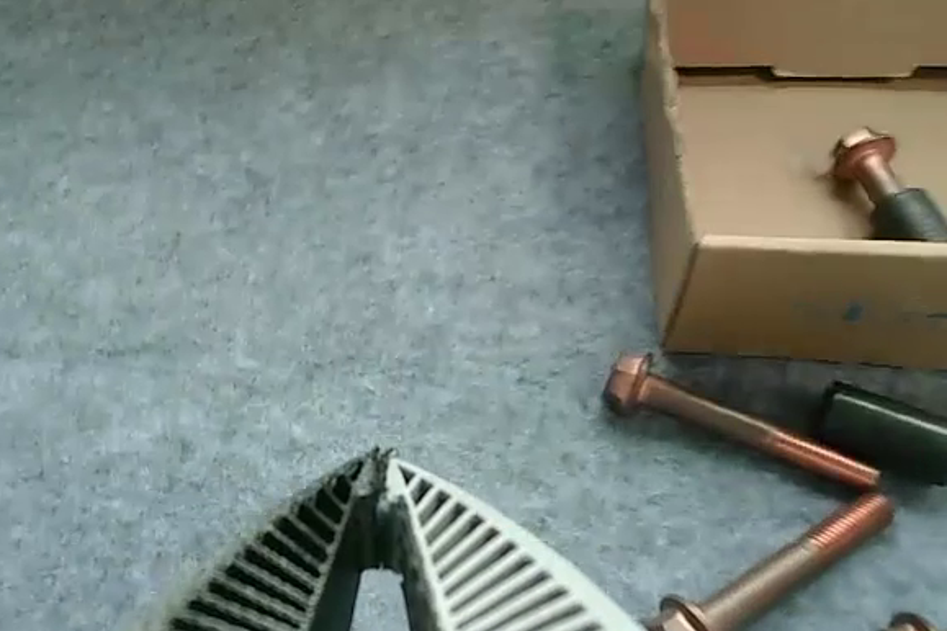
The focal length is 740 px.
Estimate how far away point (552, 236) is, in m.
0.26
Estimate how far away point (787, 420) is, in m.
0.21
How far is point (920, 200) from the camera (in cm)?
23.3
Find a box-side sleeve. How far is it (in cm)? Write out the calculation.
Position in the image: (882, 416)
Edge pixels: (874, 465), (898, 401)
Apparent span = sqrt((898 - 874)^2 + (465 - 401)^2) = 68 px
Physical span: about 1.9 cm
Distance from the camera = focal length * physical span / apparent span = 740 * 1.9 / 68 = 20.7 cm
